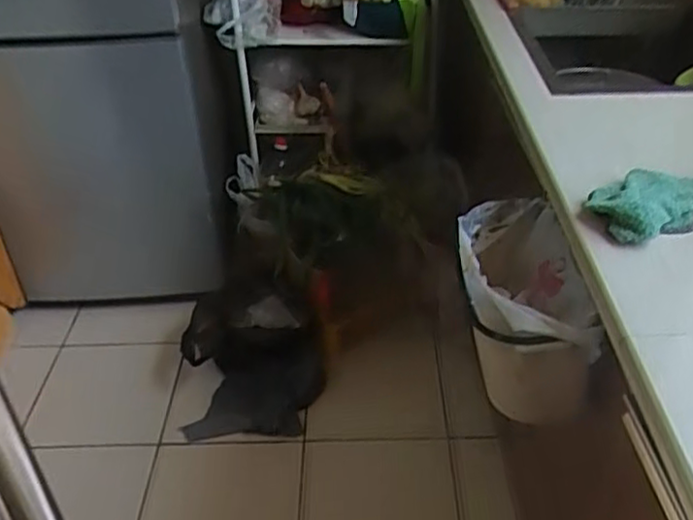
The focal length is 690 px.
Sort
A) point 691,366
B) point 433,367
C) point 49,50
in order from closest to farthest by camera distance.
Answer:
point 691,366, point 49,50, point 433,367

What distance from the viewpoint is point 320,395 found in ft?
4.915

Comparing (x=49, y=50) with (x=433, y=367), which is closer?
(x=49, y=50)

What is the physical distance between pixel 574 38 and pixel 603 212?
0.774 metres

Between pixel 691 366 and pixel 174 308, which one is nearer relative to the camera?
pixel 691 366

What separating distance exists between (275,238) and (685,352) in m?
1.167

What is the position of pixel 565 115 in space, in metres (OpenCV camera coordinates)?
(0.324, -0.214, 1.013)

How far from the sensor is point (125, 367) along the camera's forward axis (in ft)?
5.286

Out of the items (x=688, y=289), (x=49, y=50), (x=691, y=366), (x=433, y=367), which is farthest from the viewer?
(x=433, y=367)

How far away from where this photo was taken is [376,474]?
138.3cm

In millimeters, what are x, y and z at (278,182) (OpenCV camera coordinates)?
(-164, -185, 1668)

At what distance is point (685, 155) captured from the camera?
1015 mm

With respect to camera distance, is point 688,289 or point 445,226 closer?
point 688,289

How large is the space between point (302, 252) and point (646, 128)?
0.837 m

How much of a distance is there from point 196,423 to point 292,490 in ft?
0.828

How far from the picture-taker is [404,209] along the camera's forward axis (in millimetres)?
1606

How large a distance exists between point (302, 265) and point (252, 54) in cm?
67.5

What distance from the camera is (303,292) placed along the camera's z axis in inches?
59.77

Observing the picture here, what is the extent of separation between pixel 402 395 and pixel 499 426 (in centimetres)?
21.8

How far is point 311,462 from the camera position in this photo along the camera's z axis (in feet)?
4.635

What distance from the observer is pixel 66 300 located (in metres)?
1.739

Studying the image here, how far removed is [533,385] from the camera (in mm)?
760

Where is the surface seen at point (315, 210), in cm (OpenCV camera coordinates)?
(-7.0, -11.5, 159.7)
